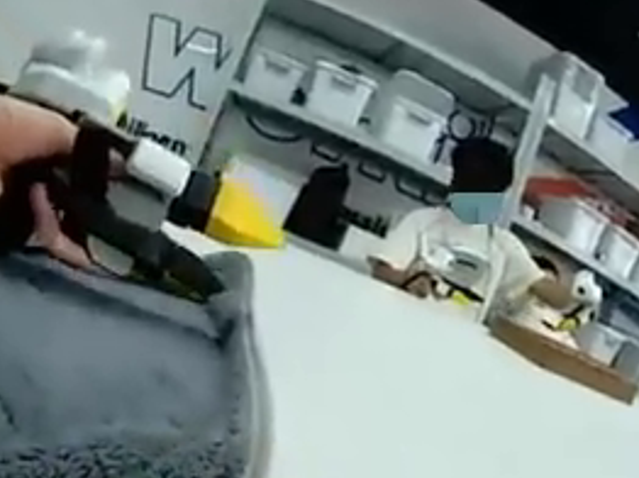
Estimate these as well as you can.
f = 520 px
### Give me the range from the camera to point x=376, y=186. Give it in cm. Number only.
304.9

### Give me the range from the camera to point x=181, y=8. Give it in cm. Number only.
270.2

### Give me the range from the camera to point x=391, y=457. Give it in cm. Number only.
22.6

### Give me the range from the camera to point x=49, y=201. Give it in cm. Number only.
26.1

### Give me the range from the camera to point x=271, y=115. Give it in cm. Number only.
276.0

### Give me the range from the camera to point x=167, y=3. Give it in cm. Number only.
267.6

